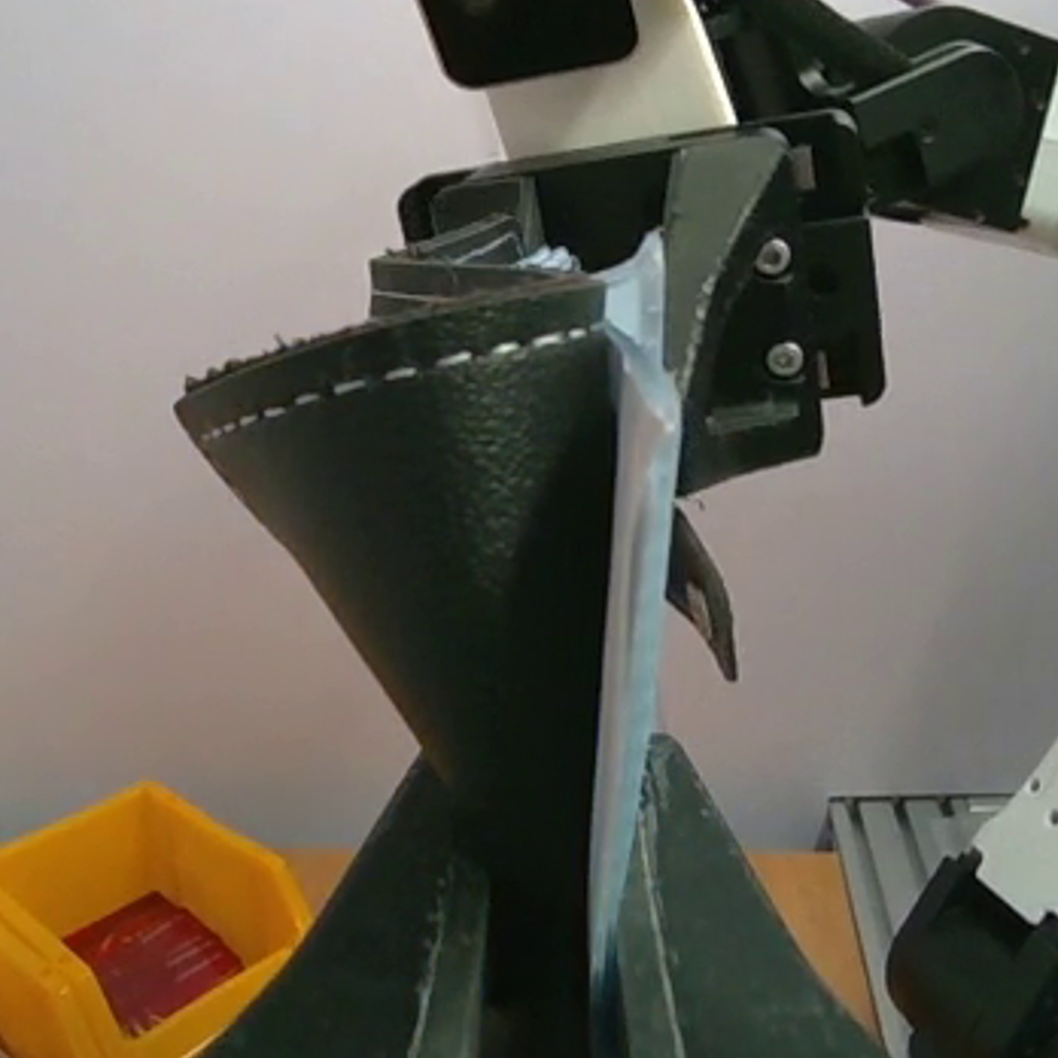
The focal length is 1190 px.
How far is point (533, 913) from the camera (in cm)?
7.7
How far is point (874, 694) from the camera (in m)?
0.771
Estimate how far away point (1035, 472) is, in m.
0.731
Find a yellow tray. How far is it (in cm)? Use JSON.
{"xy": [144, 840], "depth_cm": 71.2}
